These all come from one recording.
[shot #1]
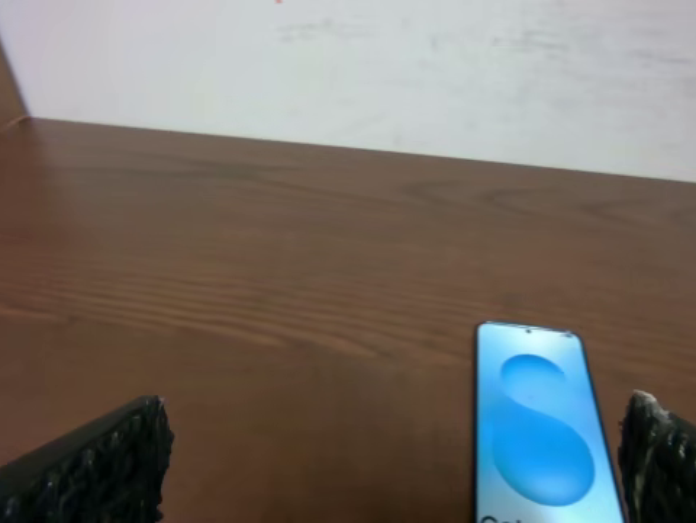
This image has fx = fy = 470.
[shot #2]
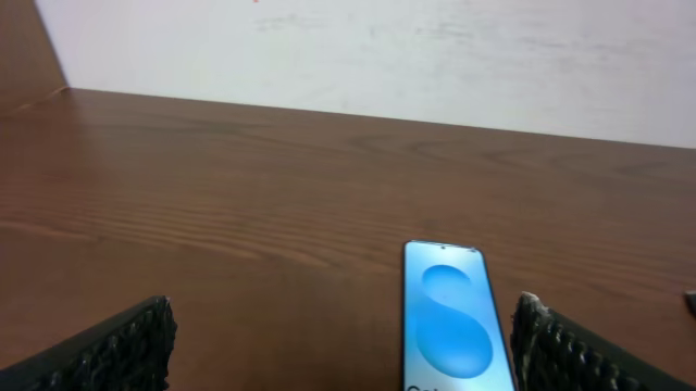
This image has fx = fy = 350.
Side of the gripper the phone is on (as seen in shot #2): right
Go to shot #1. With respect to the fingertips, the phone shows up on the right side of the frame.
